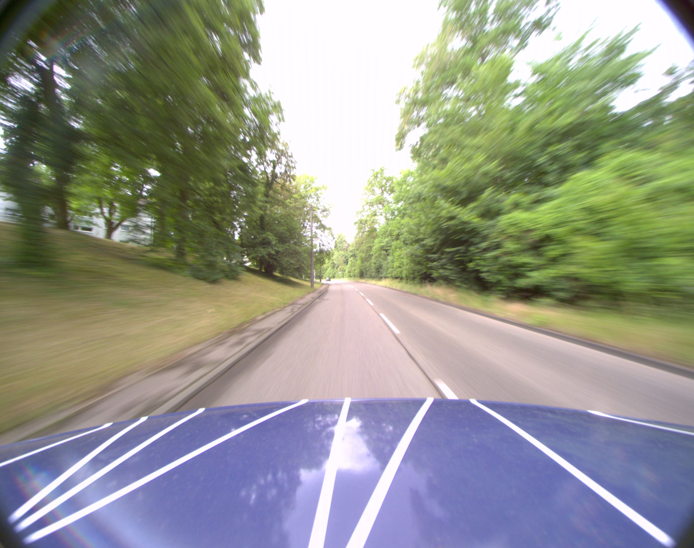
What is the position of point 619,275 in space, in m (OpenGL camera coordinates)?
(5.94, 0.03, -5.33)

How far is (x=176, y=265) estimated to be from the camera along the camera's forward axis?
39.6 ft

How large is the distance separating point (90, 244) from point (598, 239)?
18.4 m

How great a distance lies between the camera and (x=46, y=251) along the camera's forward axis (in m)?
5.70

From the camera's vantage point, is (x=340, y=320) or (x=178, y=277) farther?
(x=178, y=277)

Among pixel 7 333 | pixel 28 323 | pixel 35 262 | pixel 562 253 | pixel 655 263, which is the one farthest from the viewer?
pixel 562 253

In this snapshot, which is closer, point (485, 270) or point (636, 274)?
point (636, 274)

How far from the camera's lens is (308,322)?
8.88 m

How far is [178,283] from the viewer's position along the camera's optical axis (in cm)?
953

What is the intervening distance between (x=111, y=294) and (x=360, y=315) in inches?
303

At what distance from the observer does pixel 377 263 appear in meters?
38.3

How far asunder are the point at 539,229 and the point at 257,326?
9.47 metres

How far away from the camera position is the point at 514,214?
28.3 feet

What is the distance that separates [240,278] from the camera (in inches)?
617

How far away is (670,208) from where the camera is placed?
19.7 feet

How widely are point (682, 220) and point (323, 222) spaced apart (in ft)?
159

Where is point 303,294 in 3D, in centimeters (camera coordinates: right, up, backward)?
(-353, -139, -1929)

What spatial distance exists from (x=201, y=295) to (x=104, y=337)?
4.47 m

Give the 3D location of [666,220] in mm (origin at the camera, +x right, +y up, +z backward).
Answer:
(6672, 1168, -5108)

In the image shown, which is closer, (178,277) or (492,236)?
(492,236)

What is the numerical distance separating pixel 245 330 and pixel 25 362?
428cm

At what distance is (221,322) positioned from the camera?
7318 mm

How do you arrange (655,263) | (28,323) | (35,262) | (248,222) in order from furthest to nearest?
(248,222)
(35,262)
(655,263)
(28,323)
